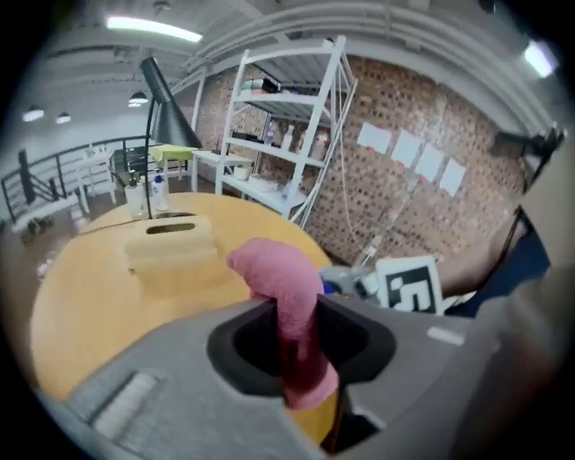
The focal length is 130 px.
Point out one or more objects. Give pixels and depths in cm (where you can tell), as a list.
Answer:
- lamp [166,118]
- shelf [282,153]: 92.9 cm
- wooden box [170,242]: 25.7 cm

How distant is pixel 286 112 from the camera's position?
123.9 cm

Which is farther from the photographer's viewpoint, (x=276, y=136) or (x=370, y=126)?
(x=276, y=136)

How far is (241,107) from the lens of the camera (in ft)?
5.249

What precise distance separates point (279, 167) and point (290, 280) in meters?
1.774

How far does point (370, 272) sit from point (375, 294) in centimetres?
2.6

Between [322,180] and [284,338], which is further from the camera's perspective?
[322,180]

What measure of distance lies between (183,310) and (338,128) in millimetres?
1616

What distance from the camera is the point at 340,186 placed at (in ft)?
4.518

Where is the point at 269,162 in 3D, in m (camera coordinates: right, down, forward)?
(-0.328, -0.894, 1.706)

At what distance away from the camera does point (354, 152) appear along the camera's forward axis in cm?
118.6

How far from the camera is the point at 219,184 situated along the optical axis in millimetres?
1434

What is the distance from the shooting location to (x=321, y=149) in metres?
1.179

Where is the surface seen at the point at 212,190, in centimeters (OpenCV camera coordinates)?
(-145.4, -67.2, 217.8)

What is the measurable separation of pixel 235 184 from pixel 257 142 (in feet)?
1.532

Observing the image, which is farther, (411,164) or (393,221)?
(393,221)

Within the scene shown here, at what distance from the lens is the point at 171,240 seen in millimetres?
258

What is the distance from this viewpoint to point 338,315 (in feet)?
0.236
